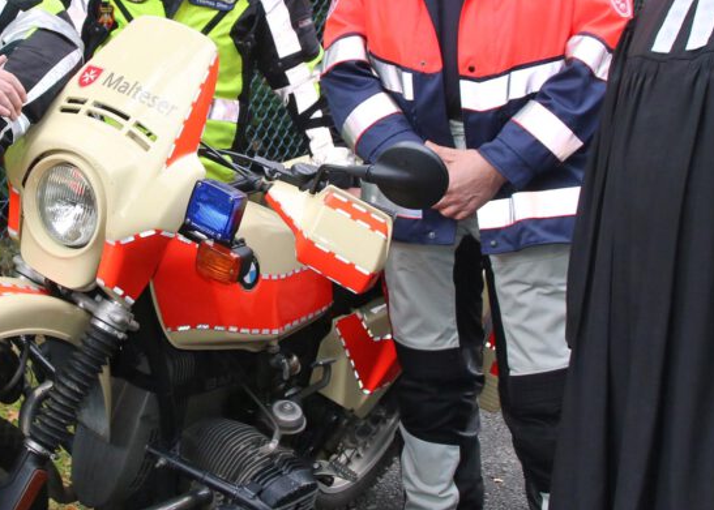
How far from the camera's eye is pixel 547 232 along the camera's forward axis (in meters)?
2.74

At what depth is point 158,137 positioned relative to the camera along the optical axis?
227cm

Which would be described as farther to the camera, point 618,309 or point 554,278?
point 554,278

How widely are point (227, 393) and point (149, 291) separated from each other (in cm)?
43

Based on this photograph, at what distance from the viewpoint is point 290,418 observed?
2830mm

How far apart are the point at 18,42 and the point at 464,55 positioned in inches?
41.0

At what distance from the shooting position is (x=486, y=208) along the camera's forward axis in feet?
9.11

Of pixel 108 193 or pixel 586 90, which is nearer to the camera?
pixel 108 193

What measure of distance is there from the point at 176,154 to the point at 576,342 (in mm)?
880

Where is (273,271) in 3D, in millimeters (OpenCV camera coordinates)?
(-193, 39, 2676)

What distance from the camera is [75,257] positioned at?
7.42 ft

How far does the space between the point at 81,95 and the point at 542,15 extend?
1097 mm

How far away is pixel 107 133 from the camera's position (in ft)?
7.45

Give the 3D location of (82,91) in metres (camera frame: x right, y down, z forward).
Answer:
(-0.57, -0.34, 2.35)

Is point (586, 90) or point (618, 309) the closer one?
point (618, 309)

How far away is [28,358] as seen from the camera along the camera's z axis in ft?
8.06

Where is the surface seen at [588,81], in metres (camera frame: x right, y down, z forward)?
(0.53, -0.40, 2.70)

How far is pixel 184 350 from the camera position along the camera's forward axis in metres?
2.60

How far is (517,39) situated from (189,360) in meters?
1.07

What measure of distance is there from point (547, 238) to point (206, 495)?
3.21 feet

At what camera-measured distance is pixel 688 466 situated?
6.89 feet
